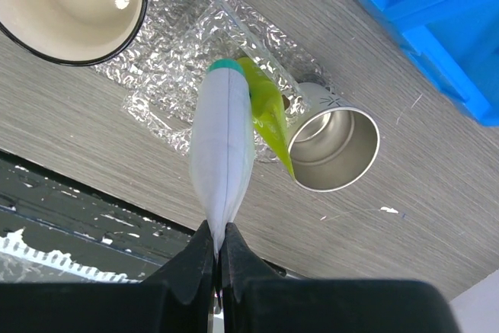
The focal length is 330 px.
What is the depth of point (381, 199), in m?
0.419
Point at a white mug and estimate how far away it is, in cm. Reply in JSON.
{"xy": [105, 27], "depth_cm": 25.7}
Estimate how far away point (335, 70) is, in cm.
31.6
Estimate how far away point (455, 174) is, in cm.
41.0
